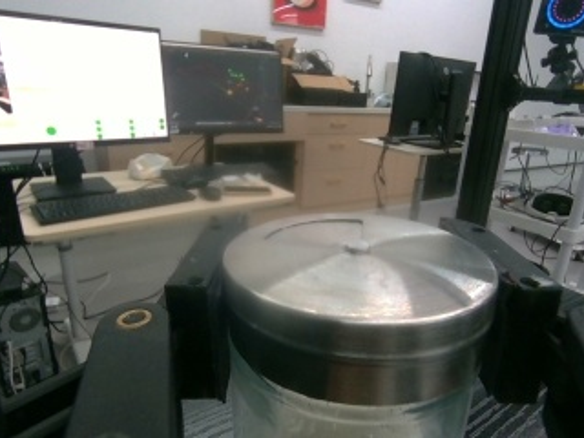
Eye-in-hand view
From the lens, the point at (271,66) is about 1.5 m away.
Of the jar located at (358,320) and the point at (440,26), the lower depth value goes to the jar located at (358,320).
As far as I can tell, the point at (497,198) is 1.7 m from the camera.
The distance from the point at (225,41) to the jar located at (358,320) is 3.0 m.
The point at (318,70) appears at a camera distance of 2.9 m.
Comparing the point at (460,35) with the point at (225,41), the object at greater depth is the point at (460,35).
The estimated distance from the point at (143,344) to the point at (497,198) is 1.9 m.
